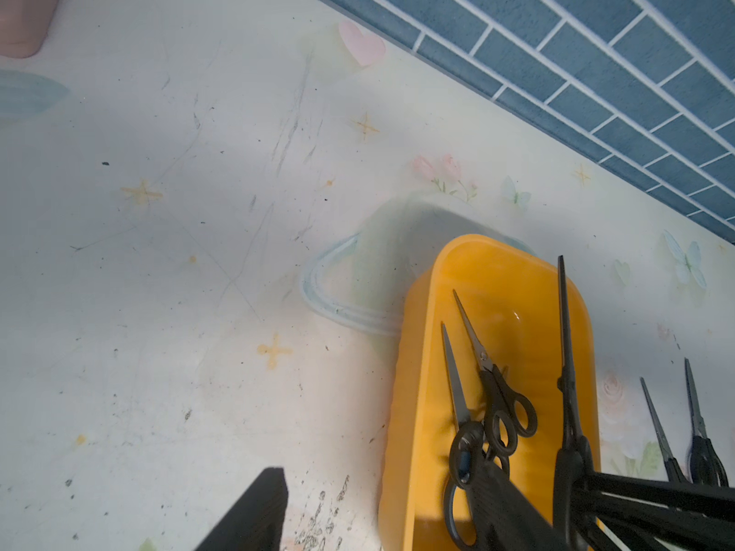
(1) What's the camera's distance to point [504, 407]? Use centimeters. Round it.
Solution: Roughly 26 cm.
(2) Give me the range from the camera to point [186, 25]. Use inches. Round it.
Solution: About 11 in.
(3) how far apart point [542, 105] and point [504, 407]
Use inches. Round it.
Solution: The distance is about 15 in.
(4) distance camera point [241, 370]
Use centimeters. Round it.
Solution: It's roughly 21 cm from the lens.
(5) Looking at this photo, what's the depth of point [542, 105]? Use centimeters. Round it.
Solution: Roughly 42 cm.
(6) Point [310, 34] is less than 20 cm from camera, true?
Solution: No
